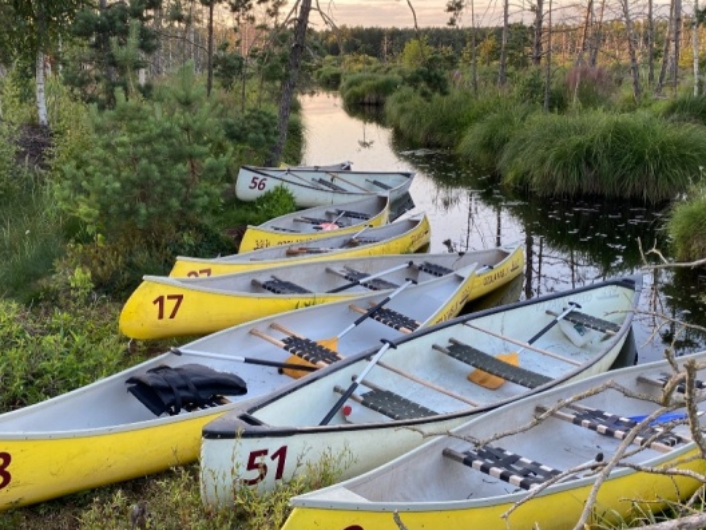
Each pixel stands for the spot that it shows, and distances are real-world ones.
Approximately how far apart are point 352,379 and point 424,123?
58.6 feet

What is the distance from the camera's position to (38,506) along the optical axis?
14.7ft

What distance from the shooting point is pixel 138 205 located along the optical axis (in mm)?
7999

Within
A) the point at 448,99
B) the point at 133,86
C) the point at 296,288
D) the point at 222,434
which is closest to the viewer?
the point at 222,434

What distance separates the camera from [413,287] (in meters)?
7.83

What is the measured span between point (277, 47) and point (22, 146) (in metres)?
5.00

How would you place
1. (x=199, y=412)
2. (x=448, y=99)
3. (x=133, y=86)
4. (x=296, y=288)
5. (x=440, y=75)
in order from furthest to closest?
(x=448, y=99), (x=440, y=75), (x=133, y=86), (x=296, y=288), (x=199, y=412)

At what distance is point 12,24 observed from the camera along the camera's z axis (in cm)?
1104

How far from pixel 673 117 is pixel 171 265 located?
39.3 feet

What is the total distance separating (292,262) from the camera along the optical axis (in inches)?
321

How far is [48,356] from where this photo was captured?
18.6 feet

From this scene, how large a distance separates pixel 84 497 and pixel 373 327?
130 inches

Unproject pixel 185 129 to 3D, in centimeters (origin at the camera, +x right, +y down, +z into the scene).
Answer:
(-204, -165, 862)

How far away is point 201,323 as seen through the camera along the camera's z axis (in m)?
6.75

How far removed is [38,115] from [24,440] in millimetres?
11035

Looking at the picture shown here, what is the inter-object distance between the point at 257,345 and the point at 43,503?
2235 mm

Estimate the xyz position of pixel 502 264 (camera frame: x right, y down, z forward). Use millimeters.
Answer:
(1857, -13, 9120)

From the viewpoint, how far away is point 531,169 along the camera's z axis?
48.5 feet

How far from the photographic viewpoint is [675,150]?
13.4 meters

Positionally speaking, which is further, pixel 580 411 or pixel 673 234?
pixel 673 234

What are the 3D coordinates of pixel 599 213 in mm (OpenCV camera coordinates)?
(4524, -954, 13450)

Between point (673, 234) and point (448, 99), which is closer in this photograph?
point (673, 234)

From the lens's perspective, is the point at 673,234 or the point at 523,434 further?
the point at 673,234
